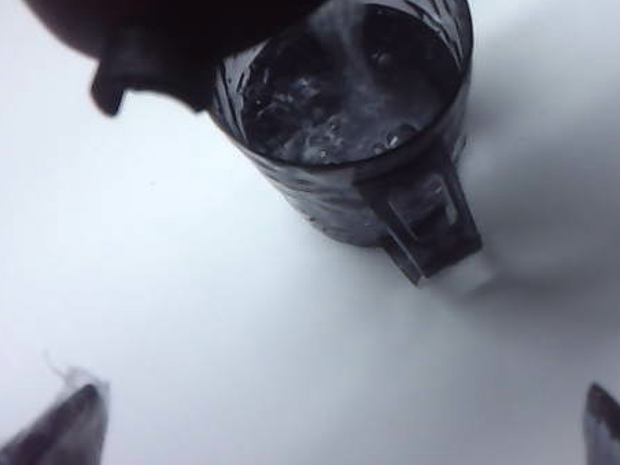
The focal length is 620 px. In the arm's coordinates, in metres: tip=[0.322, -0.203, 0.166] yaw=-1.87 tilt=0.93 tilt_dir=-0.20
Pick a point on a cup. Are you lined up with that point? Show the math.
Cup: at (369, 174)
Spot straight below the gripper: (418, 427)
Offset right in the image ≈ -0.004 m
Offset up in the image ≈ 0.057 m
Image right, in the arm's axes = (cos(yaw), sin(yaw)) = (cos(-1.87), sin(-1.87)) = (-0.295, -0.956)
Image up, in the arm's axes = (-sin(yaw), cos(yaw)) = (0.956, -0.295)
Move = offset right * image right + offset up * image up = -0.004 * (-0.295, -0.956) + 0.057 * (0.956, -0.295) = (0.056, -0.013) m
New position = tip + move = (0.322, -0.203) + (0.056, -0.013) = (0.378, -0.216) m
Distance to move = sqrt(0.056^2 + (-0.013)^2) = 0.057 m
Lined up (within 0.02 m)? 0.057 >= 0.02, so no
